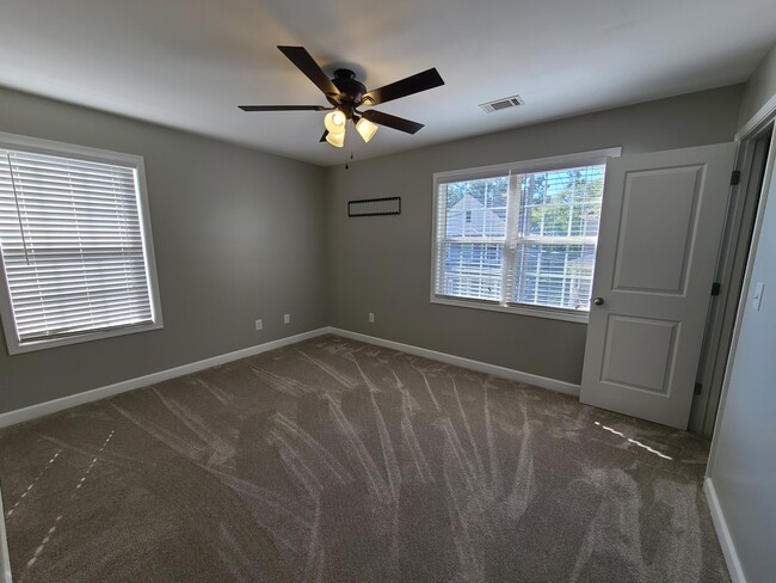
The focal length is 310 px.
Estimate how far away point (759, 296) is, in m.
1.508
